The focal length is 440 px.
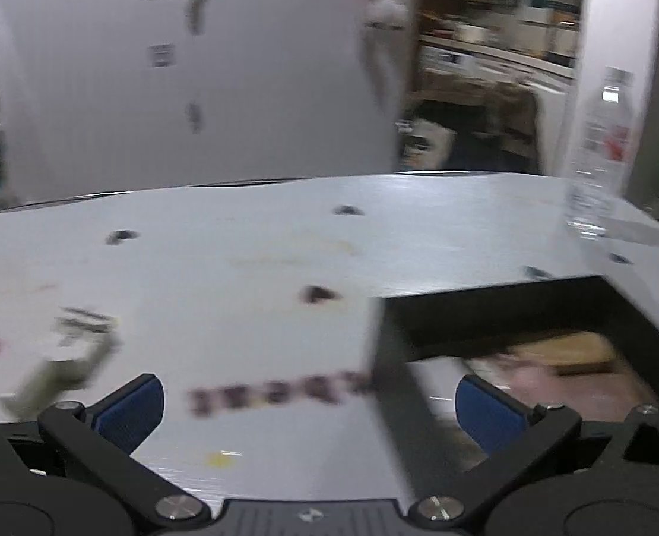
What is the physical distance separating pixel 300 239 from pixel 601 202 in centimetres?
39.6

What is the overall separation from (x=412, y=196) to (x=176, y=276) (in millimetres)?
318

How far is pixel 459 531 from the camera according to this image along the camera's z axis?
5.5 centimetres

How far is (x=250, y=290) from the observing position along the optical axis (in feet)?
1.20

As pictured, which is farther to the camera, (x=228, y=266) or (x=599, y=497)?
(x=228, y=266)

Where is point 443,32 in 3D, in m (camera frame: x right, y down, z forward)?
(0.805, -1.628, 2.695)

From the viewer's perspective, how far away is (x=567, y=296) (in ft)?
0.97

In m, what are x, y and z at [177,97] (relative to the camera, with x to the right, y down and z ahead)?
(-0.382, -0.437, 1.024)

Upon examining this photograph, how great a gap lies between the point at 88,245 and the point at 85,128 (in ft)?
2.52

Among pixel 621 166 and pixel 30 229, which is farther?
pixel 621 166

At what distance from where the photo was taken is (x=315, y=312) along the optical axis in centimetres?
34.9

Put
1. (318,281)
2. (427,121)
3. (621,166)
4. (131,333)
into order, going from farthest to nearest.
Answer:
(427,121)
(621,166)
(318,281)
(131,333)

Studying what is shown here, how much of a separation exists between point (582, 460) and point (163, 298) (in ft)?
1.08

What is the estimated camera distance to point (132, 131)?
1031 millimetres

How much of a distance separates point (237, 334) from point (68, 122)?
0.98 meters

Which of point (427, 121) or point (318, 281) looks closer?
point (318, 281)

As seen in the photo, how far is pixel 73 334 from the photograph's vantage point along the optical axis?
0.906 feet

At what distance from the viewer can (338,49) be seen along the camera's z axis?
1.07 meters

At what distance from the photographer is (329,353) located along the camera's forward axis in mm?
310

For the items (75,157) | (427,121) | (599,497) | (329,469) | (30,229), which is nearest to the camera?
(599,497)

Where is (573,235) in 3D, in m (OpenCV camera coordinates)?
(0.317, -0.043, 0.513)

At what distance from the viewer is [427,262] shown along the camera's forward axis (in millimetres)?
425

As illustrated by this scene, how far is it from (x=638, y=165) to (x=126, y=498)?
1.99 meters
